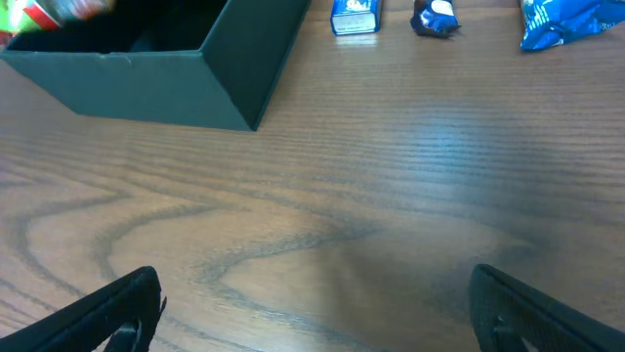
Query: Tell me how much farther the gripper must advance to line up with the blue cookie packet near (433, 22). Report lengths in centimeters.
Result: 19.0
Query: After a 10 centimetres push forward along its pointing axis, is the end effector still shy of the blue chocolate bar near (354, 19)?
Result: Yep.
Query: Report the horizontal and vertical correction that brings the gripper in line with the blue cookie packet near (433, 22). Report lengths in centimeters. Positive means right and down.
Result: 9.1, -7.6
Query: quick check: the blue chocolate bar near (354, 19) left or right of the tool tip
Result: right
Query: Estimate the vertical offset, in the gripper's own frame, from the end-effector axis to the blue chocolate bar near (354, 19). Report lengths in centimeters. Positive means down.
Result: -8.0
